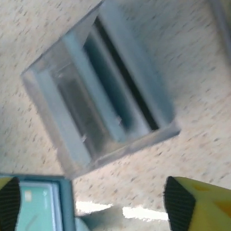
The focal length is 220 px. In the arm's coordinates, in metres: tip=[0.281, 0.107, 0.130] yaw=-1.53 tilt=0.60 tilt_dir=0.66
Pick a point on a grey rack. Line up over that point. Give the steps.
Grey rack: pixel (77, 114)
Spot straight below the gripper: (126, 157)
Error right in the image ≈ -0.038 m
Error up in the image ≈ 0.029 m
Image right, in the arm's axes = (cos(yaw), sin(yaw)) = (cos(-1.53), sin(-1.53)) = (0.041, -0.999)
Image up, in the arm's axes = (-sin(yaw), cos(yaw)) = (0.999, 0.041)
Move = error right × image right + error up × image up = -0.038 × (0.041, -0.999) + 0.029 × (0.999, 0.041) = (0.027, 0.039) m
New position = tip + move = (0.281, 0.107) + (0.027, 0.039) = (0.308, 0.146) m
Distance to move = √(0.027² + 0.039²) = 0.047 m
Already lined up (within 0.02 m)? 0.047 ≥ 0.02, so no
